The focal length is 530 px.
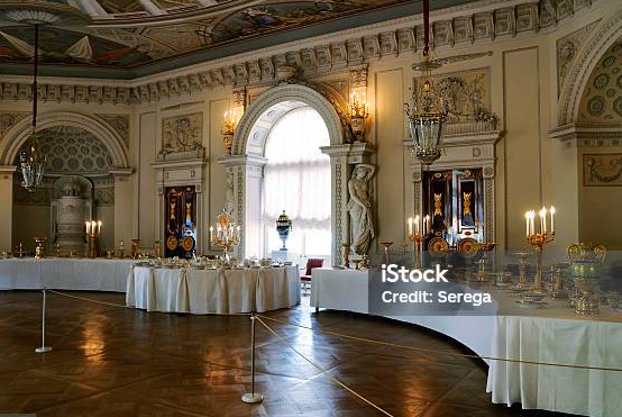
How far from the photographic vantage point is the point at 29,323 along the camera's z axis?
786 cm

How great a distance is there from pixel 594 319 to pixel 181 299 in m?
6.29

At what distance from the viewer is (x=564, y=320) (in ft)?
13.2

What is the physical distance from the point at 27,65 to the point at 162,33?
4.62 meters

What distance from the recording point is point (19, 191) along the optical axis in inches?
573

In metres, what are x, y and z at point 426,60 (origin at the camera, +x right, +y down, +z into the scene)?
(1.17, -1.51, 5.44)

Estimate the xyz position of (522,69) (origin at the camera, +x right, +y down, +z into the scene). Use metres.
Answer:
(3.58, -2.35, 9.03)

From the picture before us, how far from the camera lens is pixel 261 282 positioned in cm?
875

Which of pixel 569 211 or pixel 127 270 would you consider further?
pixel 127 270

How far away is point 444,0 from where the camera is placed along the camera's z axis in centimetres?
956

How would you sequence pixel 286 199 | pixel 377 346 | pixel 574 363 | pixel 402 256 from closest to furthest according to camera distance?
1. pixel 574 363
2. pixel 377 346
3. pixel 402 256
4. pixel 286 199

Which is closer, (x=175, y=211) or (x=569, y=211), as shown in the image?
(x=569, y=211)

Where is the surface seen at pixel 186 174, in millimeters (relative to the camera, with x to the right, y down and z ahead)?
(-3107, -843, 13307)

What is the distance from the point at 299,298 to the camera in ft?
32.3

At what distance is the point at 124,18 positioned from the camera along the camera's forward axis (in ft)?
36.3

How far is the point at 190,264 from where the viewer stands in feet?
29.6

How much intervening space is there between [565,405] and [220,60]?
10619mm

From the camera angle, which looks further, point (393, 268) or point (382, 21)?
point (382, 21)

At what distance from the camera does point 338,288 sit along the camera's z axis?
8.63 metres

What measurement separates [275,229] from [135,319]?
5.54 meters

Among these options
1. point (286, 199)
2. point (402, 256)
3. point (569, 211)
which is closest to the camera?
point (569, 211)

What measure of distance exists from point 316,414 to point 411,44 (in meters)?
7.80

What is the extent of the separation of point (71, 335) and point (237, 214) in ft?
18.9
